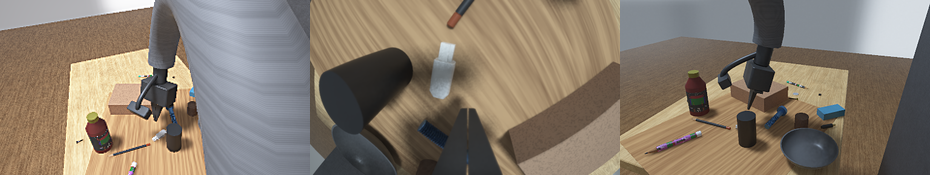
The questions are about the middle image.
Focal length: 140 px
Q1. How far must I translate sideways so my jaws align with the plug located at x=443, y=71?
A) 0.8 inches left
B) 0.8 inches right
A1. A) 0.8 inches left

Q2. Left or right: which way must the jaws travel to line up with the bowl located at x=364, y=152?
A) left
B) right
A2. A) left

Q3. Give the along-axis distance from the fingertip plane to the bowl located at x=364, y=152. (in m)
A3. 0.009 meters

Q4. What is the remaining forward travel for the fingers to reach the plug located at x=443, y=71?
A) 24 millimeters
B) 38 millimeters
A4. B) 38 millimeters

